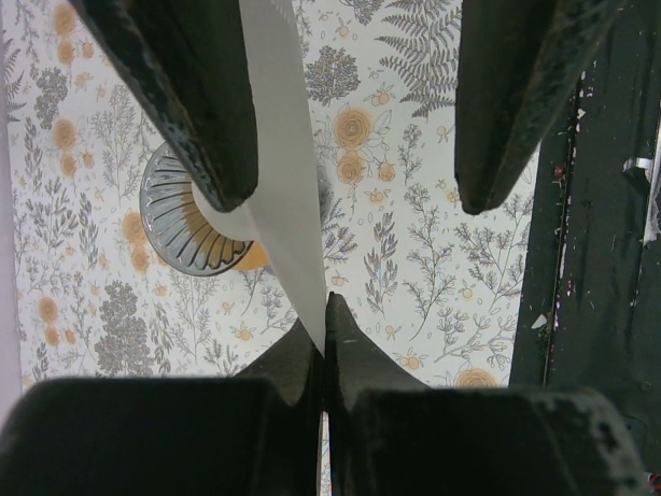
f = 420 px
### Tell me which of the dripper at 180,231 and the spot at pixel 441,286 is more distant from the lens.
It's the spot at pixel 441,286.

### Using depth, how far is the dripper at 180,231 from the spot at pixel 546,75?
My estimate is 13.5 in.

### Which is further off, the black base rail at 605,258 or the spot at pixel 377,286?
I'd go with the spot at pixel 377,286.

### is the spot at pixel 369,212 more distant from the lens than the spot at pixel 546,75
yes

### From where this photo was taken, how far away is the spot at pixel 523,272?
Somewhere near 15.5 in.

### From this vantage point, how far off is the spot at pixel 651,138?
13.5 in from the camera.

